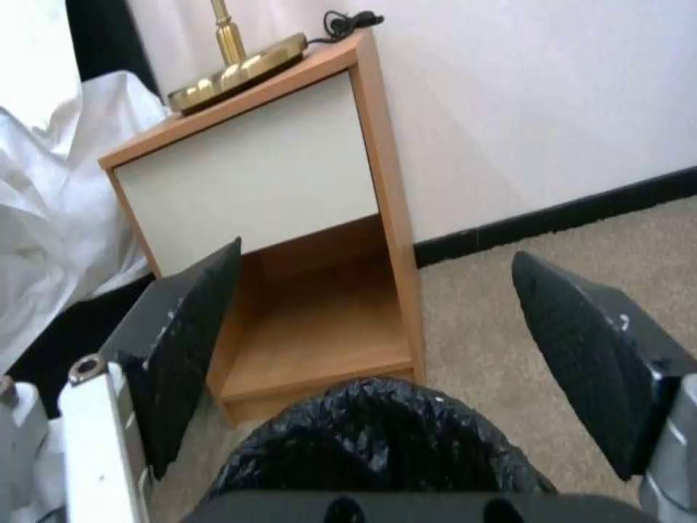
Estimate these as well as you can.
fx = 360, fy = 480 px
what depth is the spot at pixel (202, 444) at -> ~70.7 centimeters.
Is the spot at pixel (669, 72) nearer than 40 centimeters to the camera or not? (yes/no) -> No.
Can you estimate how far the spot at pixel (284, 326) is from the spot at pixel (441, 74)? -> ~51.7 centimeters.
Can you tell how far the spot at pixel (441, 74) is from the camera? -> ~71.7 centimeters.
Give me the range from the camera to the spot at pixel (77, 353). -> ~52.1 centimeters.
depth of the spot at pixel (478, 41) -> ~68.5 centimeters.
